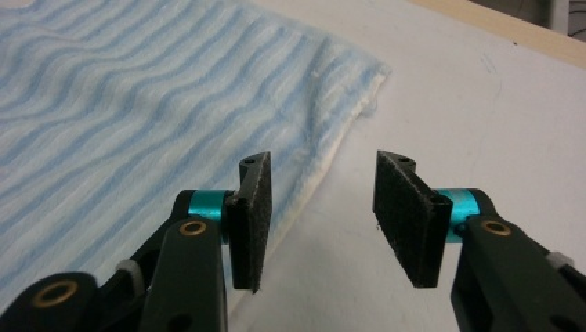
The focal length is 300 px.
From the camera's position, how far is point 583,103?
202 millimetres

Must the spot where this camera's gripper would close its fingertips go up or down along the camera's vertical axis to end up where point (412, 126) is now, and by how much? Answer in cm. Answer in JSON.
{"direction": "up", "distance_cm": 3.0}

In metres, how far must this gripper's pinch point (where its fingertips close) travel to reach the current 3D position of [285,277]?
0.05

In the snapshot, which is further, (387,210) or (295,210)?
(295,210)

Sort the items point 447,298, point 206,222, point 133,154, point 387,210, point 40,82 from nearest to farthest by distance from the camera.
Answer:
point 206,222 < point 387,210 < point 447,298 < point 133,154 < point 40,82

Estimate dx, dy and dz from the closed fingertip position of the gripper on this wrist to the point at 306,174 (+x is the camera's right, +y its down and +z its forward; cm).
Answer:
(-0.1, -0.1, 5.1)

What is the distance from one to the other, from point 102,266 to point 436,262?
137mm

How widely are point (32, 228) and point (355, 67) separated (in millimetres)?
204

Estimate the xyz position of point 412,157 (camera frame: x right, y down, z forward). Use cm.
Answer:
(6.9, -0.5, 17.3)

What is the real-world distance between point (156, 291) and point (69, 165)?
0.478 feet

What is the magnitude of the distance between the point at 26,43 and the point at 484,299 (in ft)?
0.93

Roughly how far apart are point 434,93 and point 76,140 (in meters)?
0.22

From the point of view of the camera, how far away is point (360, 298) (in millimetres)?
133

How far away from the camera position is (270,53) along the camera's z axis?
0.21 m

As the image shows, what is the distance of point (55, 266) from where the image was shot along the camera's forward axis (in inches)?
5.24

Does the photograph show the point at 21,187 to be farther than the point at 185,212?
Yes

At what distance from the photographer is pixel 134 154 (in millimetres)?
164

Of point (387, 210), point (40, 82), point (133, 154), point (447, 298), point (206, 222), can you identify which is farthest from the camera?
point (40, 82)

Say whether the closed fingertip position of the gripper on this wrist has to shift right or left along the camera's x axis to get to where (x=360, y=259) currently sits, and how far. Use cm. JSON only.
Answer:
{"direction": "right", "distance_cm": 2.3}

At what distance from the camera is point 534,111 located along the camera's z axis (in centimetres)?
19.6

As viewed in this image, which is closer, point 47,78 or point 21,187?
point 21,187

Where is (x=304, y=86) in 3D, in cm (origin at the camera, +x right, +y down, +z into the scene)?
(0.8, -5.2, 19.6)

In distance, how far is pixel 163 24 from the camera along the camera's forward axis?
22.0 cm

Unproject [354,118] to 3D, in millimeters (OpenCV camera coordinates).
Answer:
(38, -29, 184)

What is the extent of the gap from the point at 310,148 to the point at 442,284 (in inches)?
3.69

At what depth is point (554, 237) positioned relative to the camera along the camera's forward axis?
153mm

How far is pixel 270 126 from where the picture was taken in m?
0.18
